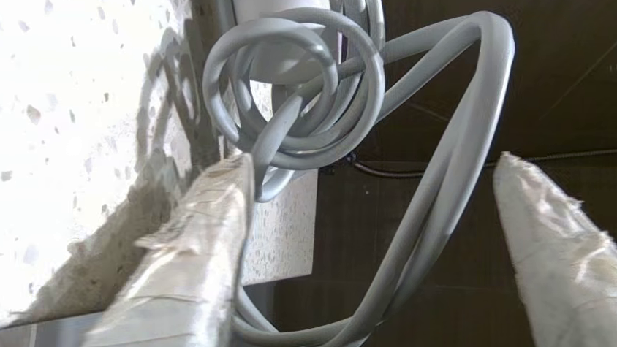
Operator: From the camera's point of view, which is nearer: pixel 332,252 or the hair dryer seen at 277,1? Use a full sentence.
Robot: Of pixel 332,252 and the hair dryer seen at 277,1, the camera is closer to the hair dryer seen at 277,1.
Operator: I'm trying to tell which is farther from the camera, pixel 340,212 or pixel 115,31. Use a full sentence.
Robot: For pixel 340,212 versus pixel 115,31, the deeper object is pixel 340,212.
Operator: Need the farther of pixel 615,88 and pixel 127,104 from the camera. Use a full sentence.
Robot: Of pixel 615,88 and pixel 127,104, the camera is farther from pixel 615,88.
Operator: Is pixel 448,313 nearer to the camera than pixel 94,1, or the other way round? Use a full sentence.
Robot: Comparing pixel 94,1 with pixel 448,313, the nearer to the camera is pixel 94,1.
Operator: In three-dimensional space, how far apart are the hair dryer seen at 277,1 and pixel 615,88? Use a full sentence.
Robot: The straight-line distance between the hair dryer seen at 277,1 and pixel 615,88 is 67.8 cm.
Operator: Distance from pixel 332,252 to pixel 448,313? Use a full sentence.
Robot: Going straight from pixel 448,313 to pixel 332,252 covers 32.7 cm.
